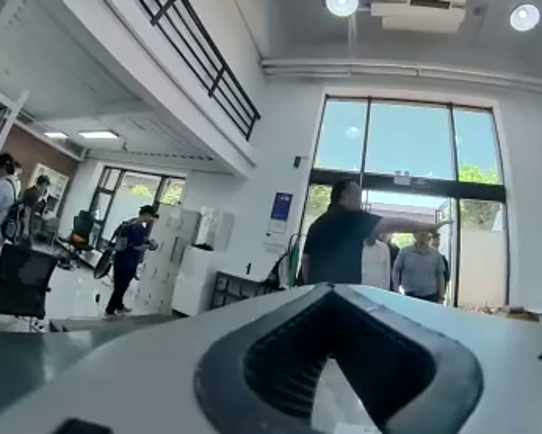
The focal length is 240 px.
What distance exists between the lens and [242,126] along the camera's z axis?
420.1cm

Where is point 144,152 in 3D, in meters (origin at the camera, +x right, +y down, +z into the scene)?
(-2.942, -1.357, 5.238)

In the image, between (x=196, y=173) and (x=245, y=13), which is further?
(x=196, y=173)

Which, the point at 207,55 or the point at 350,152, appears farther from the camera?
the point at 350,152

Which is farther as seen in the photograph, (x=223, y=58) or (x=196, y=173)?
(x=196, y=173)

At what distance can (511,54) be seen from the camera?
2614 mm

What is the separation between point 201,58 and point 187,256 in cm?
293.7

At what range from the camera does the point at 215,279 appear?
389.8 cm

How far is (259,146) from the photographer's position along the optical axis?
174.59 inches

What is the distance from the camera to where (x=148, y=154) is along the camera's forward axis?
5317mm

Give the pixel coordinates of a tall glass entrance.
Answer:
(409, 146)

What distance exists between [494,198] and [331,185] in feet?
9.799

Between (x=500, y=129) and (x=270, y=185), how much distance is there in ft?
14.967

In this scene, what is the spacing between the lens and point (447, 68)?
2984mm

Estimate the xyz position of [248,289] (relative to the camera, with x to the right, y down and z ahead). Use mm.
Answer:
(-369, 1119, 3774)

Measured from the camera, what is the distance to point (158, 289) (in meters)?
4.063

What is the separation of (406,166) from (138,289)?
17.279 ft

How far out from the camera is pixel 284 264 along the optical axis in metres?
3.628
